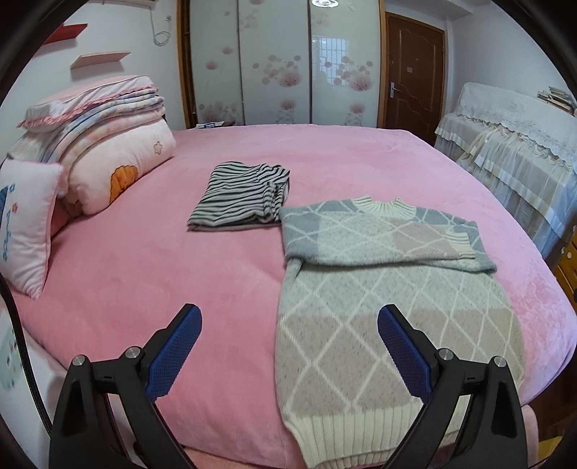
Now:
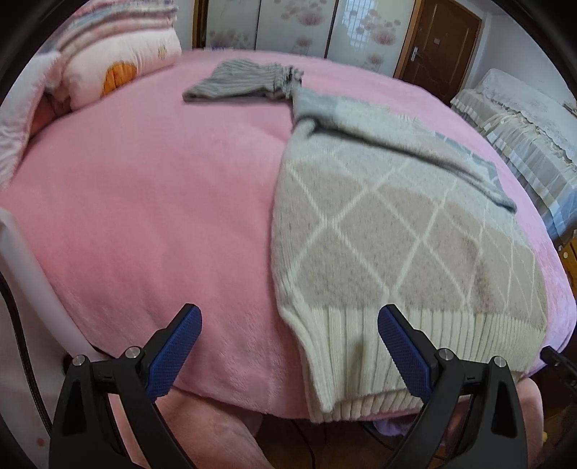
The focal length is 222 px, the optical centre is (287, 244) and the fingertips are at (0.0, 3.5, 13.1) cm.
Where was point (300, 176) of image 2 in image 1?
[291, 330]
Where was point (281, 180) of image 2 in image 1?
[277, 336]
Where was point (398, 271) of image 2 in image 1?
[358, 389]
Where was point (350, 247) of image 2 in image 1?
[325, 379]
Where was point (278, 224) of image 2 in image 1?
[278, 375]
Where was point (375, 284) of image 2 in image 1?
[341, 401]
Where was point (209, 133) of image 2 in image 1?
[218, 282]
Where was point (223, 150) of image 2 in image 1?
[233, 305]
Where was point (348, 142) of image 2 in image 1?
[329, 272]
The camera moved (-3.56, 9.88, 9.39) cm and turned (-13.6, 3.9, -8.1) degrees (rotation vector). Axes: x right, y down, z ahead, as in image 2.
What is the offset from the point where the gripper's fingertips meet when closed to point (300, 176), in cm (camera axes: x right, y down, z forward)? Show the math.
Same point in image 1: (291, 330)
Lens distortion: too large to triangulate
Depth ~ 19.1 cm
Right of the camera ~ 1.2 cm
Down from the camera ~ -6.0 cm
Offset = (right, down, depth) - fingertips = (1.2, -6.0, 19.1) - (0.0, 3.5, 13.1) = (1.2, -9.5, 6.0) cm
Between the fingers? no
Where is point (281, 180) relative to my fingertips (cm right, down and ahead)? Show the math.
Same point in image 1: (277, 336)
Lens distortion: too large to triangulate
Depth ~ 18.3 cm
Right of the camera = (x - centre x) * depth / focal length = (281 - 287) * 18.3 / 222 = -0.5 cm
Down from the camera = (y - centre y) * depth / focal length = (180 - 244) * 18.3 / 222 = -5.3 cm
Offset = (right, down, depth) - fingertips = (-0.5, -5.3, 18.3) - (0.0, 3.5, 13.1) = (-0.5, -8.8, 5.2) cm
Between the fingers? no
